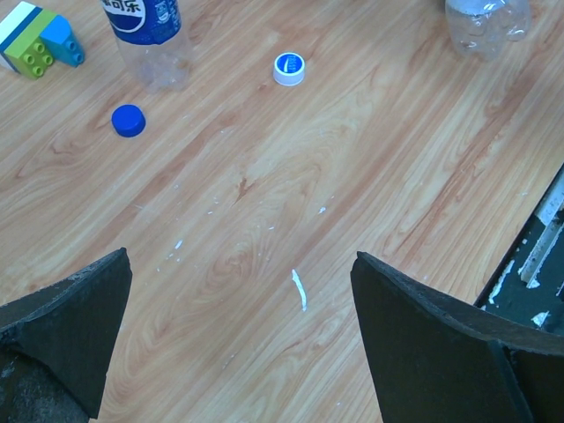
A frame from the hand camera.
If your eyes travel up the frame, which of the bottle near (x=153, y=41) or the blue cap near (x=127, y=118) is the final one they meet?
the bottle
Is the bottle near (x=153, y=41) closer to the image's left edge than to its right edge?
yes
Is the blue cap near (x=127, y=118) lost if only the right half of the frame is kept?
yes
